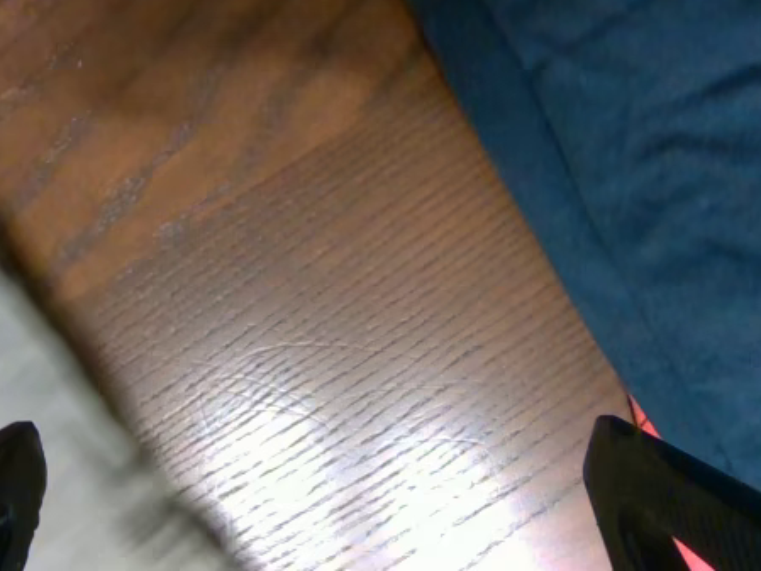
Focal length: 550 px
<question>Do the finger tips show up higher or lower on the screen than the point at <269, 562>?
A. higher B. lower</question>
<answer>A</answer>
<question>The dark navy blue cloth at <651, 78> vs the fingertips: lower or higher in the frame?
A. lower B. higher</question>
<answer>B</answer>
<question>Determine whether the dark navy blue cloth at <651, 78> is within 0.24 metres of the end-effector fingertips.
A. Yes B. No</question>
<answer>A</answer>
